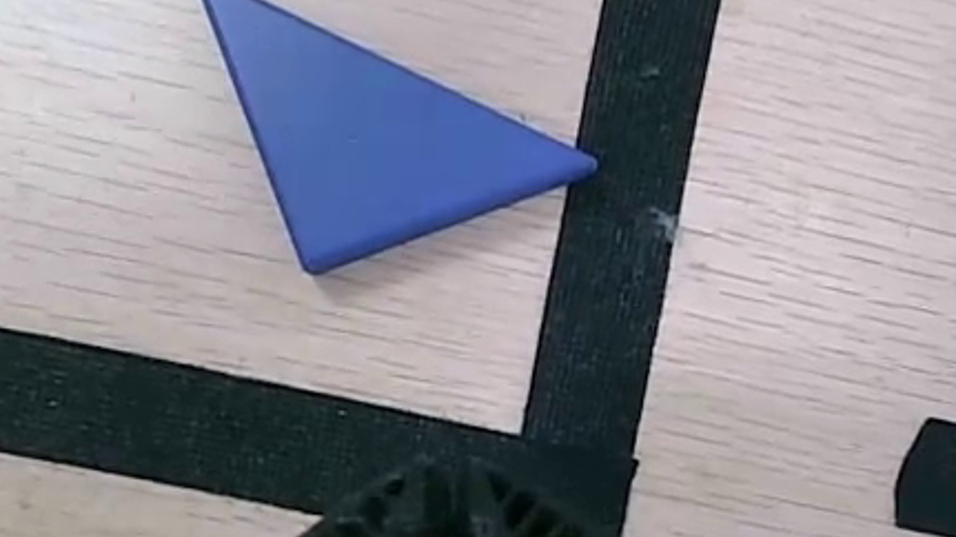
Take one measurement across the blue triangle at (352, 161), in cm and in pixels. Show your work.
Actual size: about 3.4 cm
Edge pixels: (302, 267), (399, 65)
Apparent size = sqrt((399 - 302)^2 + (267 - 65)^2) = 224 px
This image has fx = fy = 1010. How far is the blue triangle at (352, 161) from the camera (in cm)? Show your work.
Distance from the camera = focal length * actual size / apparent size = 1010 * 3.4 / 224 = 15.3 cm
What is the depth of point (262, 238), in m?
0.158
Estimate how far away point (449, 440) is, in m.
0.160
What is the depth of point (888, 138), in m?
0.166
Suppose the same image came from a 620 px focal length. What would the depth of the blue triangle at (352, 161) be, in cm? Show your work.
Distance from the camera = focal length * actual size / apparent size = 620 * 3.4 / 224 = 9.4 cm
